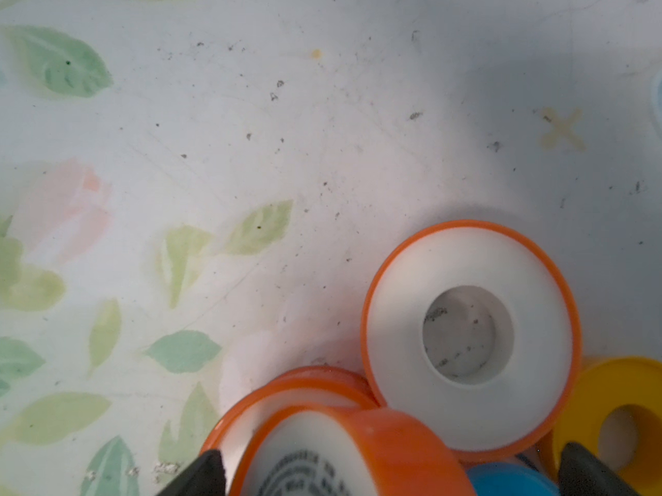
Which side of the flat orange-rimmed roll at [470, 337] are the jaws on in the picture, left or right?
Left.
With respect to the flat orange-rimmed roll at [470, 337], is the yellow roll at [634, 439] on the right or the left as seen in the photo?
Right.
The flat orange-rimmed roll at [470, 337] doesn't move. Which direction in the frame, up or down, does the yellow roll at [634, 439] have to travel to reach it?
Up.
